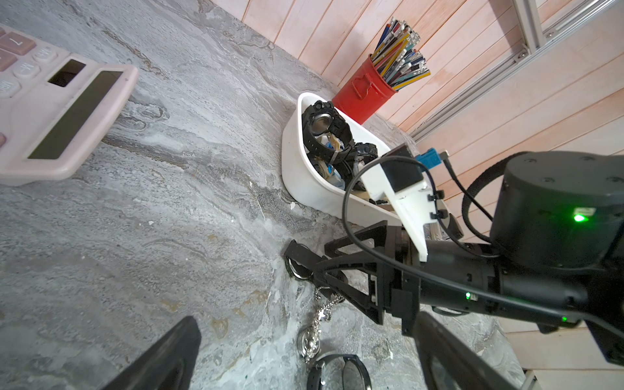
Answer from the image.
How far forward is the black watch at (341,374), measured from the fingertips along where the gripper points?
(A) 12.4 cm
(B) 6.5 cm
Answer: B
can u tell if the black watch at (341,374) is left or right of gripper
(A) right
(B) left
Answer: A
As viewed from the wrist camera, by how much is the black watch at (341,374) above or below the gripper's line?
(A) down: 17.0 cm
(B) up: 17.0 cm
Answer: A
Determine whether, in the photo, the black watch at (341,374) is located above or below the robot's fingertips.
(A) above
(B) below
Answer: B
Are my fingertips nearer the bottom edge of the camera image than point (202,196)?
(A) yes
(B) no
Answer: A
